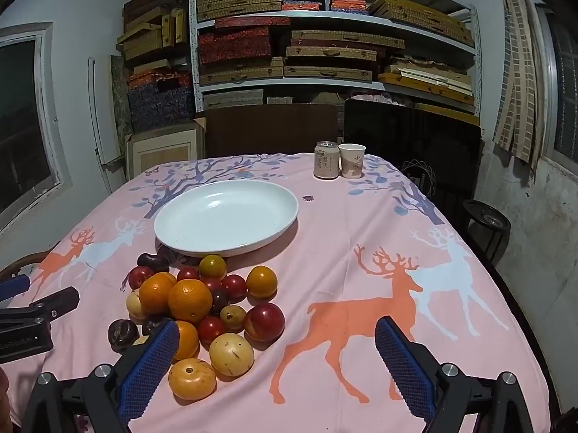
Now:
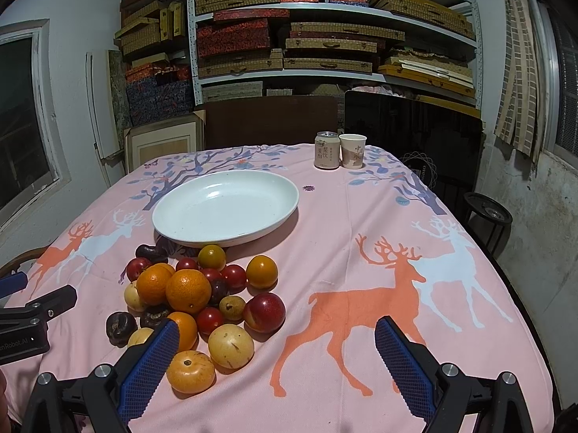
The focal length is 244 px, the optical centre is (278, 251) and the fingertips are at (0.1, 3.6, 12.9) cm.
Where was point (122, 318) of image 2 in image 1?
[124, 325]
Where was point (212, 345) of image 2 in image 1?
[213, 353]
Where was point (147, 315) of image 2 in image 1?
[149, 323]
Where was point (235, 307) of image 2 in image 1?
[235, 316]
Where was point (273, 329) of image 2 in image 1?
[273, 338]
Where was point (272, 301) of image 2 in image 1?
[272, 310]
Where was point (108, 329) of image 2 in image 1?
[110, 336]
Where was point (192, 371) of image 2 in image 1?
[193, 378]
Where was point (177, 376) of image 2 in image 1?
[179, 383]
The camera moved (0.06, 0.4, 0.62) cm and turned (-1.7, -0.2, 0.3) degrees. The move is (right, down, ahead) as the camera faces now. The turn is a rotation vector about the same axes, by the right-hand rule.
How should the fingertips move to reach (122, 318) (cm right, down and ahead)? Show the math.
Same point in image 1: (124, 325)
Lens distortion: too large to triangulate
Depth by eye ≈ 22.7 cm
Right of the camera ≈ -17.8 cm
Down from the camera ≈ 7.7 cm
From the fingertips = (right, down, depth) - fingertips = (-17.8, 7.7, 22.7) - (0.1, 3.6, 12.9) = (-17.9, 4.1, 9.8) cm
Between the fingers? no
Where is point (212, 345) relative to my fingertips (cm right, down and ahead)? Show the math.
Same point in image 1: (213, 353)
Lens distortion: small
Without the rotation = (213, 353) rotated by (1.7, 0.2, -0.3) degrees = (215, 345)
Shift in x = 215 - 212 = 3 px, too small to triangulate
Depth by eye ≈ 20.2 cm
Right of the camera ≈ -6.0 cm
Down from the camera ≈ 8.5 cm
From the fingertips = (right, down, depth) - fingertips = (-6.0, 8.5, 20.2) - (0.1, 3.6, 12.9) = (-6.1, 4.9, 7.3) cm
Between the fingers? no
